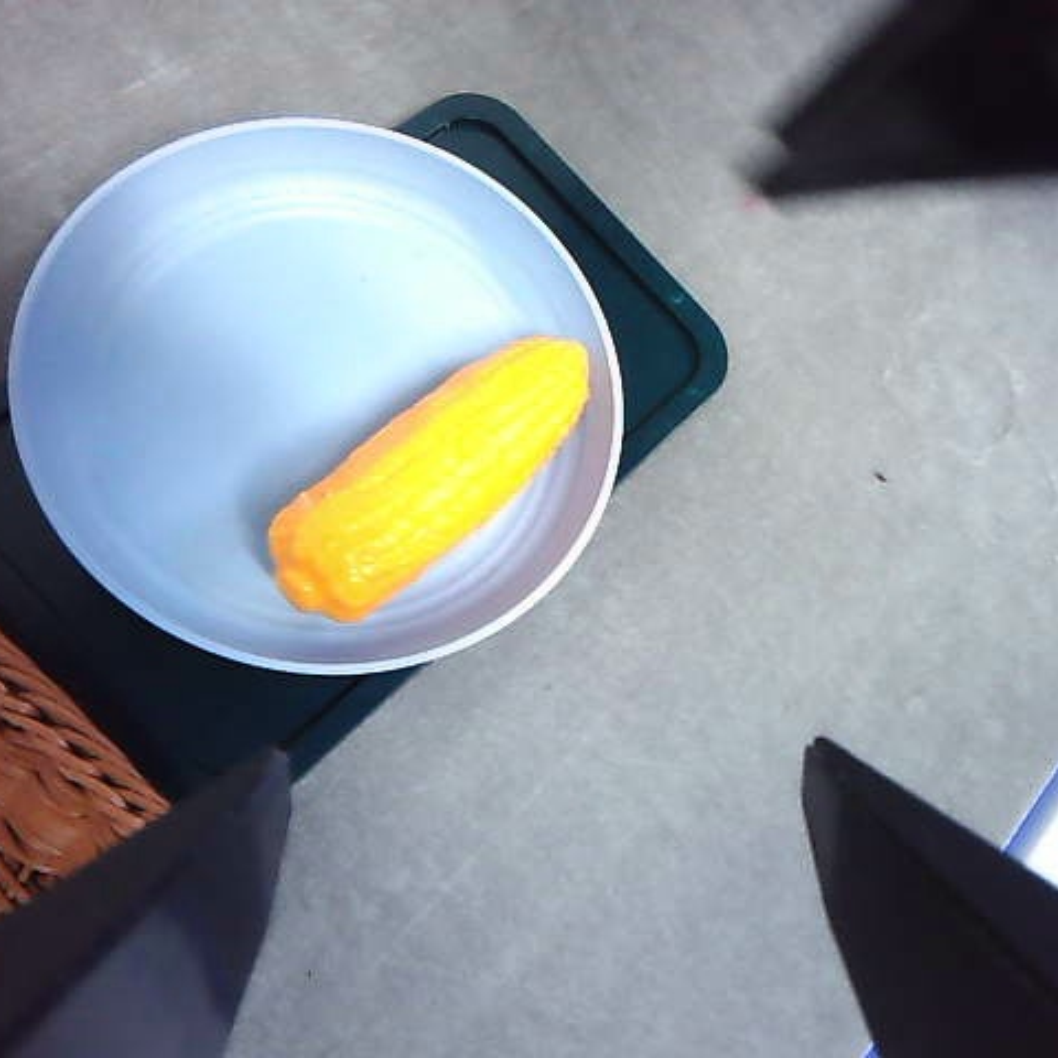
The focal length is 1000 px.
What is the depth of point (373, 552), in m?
0.325
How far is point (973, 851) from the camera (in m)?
0.092
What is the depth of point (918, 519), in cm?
42.3
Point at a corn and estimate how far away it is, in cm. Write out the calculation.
Pixel: (430, 474)
Opposite edges: (285, 596), (587, 352)
Apparent size = sqrt((587 - 285)**2 + (596 - 352)**2) = 388 px
Actual size ~ 14.2 cm
Depth = focal length * actual size / apparent size = 1000 * 14.2 / 388 = 36.6 cm
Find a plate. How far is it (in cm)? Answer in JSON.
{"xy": [270, 287], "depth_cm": 37.8}
